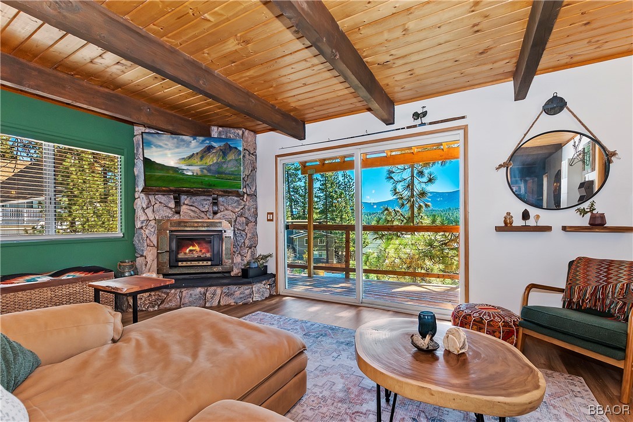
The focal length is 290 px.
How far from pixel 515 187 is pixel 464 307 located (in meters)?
1.45

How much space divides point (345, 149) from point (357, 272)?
1729 millimetres

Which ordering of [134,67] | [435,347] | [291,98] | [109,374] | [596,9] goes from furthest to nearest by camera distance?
[291,98], [134,67], [596,9], [435,347], [109,374]

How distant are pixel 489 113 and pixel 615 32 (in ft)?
3.50

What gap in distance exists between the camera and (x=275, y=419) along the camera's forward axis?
0.99 metres

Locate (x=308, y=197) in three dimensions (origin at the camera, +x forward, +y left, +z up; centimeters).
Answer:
(455, 12, 20)

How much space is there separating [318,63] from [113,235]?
3400mm

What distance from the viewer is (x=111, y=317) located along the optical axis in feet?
5.42

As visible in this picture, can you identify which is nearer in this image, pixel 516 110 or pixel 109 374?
pixel 109 374

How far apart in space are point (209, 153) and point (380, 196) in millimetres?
2529

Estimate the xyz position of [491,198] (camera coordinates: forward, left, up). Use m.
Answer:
(3.20, -1.91, 0.14)

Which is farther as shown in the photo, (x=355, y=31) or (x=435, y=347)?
(x=355, y=31)

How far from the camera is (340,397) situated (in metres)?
1.88

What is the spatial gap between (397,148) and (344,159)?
771 mm

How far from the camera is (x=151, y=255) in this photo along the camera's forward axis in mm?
4059

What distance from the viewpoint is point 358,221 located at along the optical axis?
160 inches

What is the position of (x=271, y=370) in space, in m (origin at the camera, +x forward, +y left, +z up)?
(1.54, 0.24, -0.84)

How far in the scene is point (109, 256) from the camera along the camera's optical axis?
12.5 ft

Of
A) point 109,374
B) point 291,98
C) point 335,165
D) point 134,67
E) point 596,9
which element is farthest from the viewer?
point 335,165

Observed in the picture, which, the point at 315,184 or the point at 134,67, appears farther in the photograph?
the point at 315,184

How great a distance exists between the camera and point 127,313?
361 cm

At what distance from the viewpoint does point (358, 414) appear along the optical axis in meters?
1.72

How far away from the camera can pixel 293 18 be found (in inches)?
70.3
